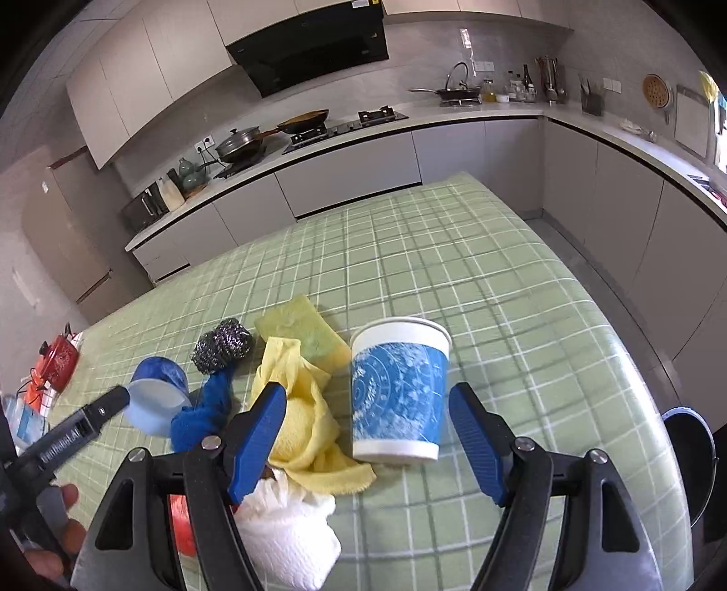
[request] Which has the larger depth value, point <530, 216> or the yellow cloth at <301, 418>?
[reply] Point <530, 216>.
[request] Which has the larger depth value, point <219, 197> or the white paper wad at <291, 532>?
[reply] Point <219, 197>.
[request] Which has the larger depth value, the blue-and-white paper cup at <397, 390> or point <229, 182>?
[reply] Point <229, 182>.
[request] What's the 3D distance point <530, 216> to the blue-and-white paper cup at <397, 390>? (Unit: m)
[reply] 1.927 m.
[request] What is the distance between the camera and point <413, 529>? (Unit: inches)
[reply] 5.3 in.
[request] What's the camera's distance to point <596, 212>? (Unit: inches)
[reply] 39.8 in.
